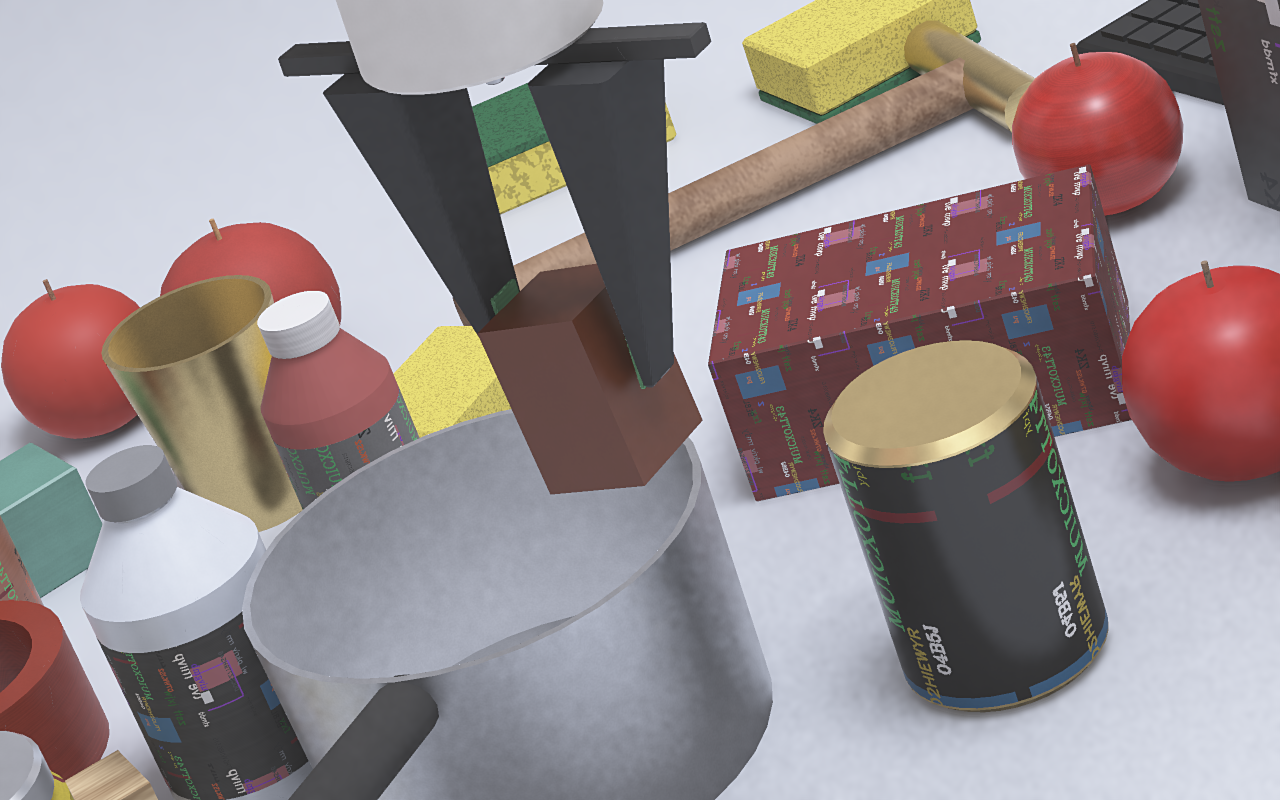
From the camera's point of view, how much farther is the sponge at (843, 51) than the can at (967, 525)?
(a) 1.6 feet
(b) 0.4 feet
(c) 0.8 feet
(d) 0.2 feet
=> a
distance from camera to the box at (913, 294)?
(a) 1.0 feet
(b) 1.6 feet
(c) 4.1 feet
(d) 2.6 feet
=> c
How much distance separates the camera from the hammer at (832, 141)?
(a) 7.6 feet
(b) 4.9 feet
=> b
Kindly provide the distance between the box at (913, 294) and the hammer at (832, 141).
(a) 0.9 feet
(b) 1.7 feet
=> a
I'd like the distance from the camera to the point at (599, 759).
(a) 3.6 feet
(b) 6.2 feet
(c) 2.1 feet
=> a
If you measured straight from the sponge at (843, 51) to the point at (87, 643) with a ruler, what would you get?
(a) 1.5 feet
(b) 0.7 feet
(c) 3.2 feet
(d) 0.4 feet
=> a
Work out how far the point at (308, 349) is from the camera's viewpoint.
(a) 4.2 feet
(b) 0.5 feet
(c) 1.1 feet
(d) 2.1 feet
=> a
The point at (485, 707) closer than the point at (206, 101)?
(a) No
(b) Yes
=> b
